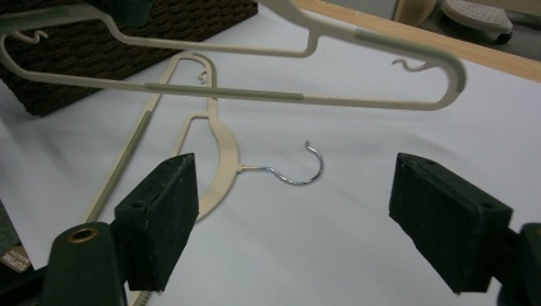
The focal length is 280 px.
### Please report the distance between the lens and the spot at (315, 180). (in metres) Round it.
0.25 m from the camera.

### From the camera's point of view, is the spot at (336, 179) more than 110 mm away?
Yep.

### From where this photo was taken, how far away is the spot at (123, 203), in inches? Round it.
It's about 3 in away.

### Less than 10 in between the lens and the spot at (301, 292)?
Yep.

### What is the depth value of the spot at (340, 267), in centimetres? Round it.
Approximately 20 cm.

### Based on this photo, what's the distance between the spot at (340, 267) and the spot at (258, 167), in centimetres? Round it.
About 11 cm, straight-line.

